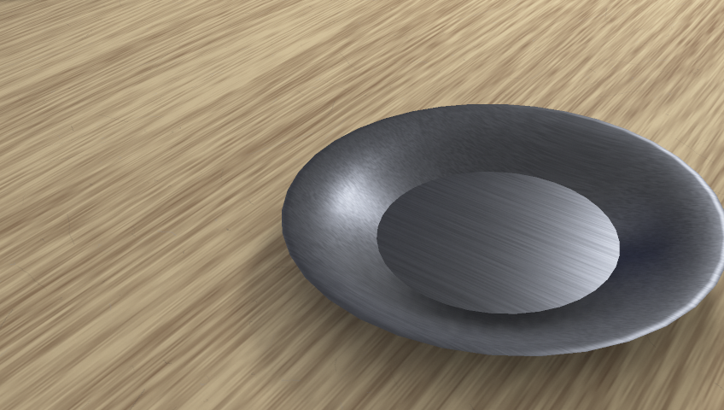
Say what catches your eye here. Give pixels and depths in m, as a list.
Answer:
- plate [505, 230]: 0.339 m

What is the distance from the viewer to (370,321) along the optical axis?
27.2cm

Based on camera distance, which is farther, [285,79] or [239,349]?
[285,79]

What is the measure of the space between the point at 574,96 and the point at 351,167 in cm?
15.0

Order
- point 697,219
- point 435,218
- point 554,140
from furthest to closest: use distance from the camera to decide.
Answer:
point 554,140, point 435,218, point 697,219

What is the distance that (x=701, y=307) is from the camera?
0.987 feet

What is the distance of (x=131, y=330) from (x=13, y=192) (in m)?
0.13

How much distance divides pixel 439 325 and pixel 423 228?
0.07m

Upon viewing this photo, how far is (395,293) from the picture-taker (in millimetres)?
301

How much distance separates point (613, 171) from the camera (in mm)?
359

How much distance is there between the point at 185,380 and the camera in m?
0.28

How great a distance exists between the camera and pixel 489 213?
34.9 cm

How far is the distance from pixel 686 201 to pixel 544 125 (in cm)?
8.1

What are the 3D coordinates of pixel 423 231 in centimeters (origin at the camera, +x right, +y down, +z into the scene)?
(2.5, 1.1, 34.1)

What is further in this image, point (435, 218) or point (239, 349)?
point (435, 218)

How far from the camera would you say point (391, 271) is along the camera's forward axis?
0.32 meters

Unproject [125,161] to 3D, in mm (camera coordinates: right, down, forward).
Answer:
(-117, -21, 406)

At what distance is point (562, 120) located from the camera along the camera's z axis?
0.39 metres
